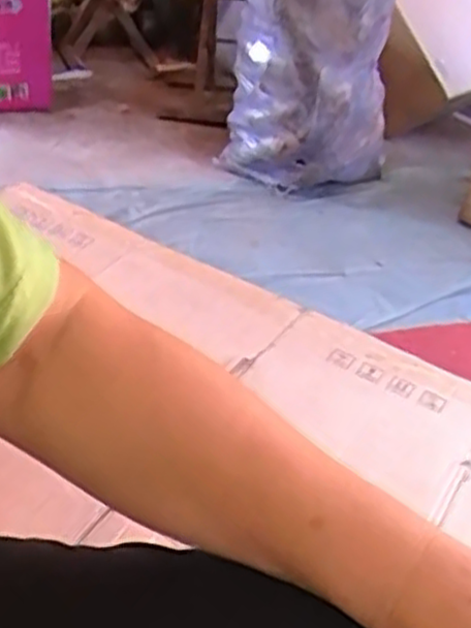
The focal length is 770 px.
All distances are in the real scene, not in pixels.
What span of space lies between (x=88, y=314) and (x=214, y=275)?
36.31 inches

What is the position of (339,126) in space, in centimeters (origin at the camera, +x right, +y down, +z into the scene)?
(19.1, -34.6, 141.9)

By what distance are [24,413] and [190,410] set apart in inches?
3.02

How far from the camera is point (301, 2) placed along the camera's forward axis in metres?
1.383

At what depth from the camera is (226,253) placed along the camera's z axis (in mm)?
1404

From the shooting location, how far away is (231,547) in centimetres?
31.1

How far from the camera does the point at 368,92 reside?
1.558 metres

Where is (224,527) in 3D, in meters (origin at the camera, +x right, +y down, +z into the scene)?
(-0.004, 0.084, 0.307)

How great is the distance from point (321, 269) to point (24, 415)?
3.533 feet

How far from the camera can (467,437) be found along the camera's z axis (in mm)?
1073

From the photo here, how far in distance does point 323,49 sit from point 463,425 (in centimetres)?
74.5

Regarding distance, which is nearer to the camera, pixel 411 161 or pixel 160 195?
pixel 160 195

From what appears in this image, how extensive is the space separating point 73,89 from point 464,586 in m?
1.808

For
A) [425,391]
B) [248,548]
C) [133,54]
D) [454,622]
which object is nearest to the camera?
[454,622]

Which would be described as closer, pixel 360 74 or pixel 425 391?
pixel 425 391

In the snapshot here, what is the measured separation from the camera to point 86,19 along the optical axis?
7.141 feet

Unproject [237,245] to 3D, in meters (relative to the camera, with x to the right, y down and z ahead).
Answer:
(0.002, -0.127, 1.420)

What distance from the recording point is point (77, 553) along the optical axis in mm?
401

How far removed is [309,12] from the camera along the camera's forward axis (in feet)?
4.564

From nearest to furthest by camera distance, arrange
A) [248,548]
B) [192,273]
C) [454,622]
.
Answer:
[454,622] → [248,548] → [192,273]

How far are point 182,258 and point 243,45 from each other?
0.516m

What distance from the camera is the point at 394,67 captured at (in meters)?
1.874

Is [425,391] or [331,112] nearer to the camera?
[425,391]
